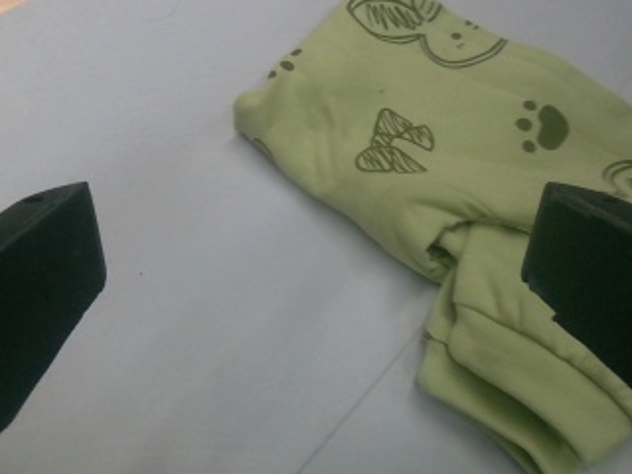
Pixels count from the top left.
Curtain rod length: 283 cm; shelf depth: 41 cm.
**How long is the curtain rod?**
283 cm

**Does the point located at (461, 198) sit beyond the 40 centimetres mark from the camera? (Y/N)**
N.

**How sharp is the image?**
The image is slightly soft and grainy.

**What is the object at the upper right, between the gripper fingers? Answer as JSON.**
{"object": "green printed garment"}

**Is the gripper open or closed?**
The gripper is open.

